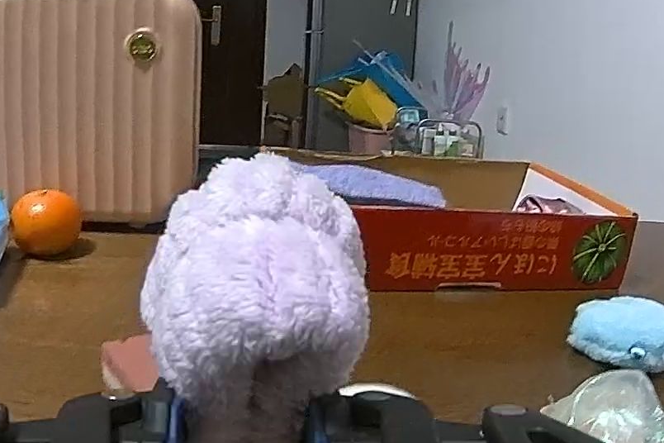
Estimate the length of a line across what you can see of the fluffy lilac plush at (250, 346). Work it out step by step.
True size ≈ 4.0 cm
Edge pixels: (151, 355), (368, 337)
Size in the image = √((368 - 151)² + (355 - 337)²) = 218 px
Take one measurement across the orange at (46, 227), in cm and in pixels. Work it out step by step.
True size ≈ 6.1 cm
Edge pixels: (46, 188), (46, 259)
Size in the image = 259 - 188 = 71 px
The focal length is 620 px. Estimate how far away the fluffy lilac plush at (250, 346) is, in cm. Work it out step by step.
Distance from the camera = focal length × true size / size in the image = 620 × 4.0 / 218 = 11.4 cm
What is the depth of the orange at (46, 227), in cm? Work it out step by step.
Distance from the camera = focal length × true size / size in the image = 620 × 6.1 / 71 = 53.3 cm
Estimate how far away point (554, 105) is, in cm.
157.5
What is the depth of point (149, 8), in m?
0.53
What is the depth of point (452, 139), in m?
2.00
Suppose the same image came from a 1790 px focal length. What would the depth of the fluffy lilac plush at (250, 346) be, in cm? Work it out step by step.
Distance from the camera = focal length × true size / size in the image = 1790 × 4.0 / 218 = 32.8 cm
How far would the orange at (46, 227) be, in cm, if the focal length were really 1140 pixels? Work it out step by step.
Distance from the camera = focal length × true size / size in the image = 1140 × 6.1 / 71 = 97.9 cm
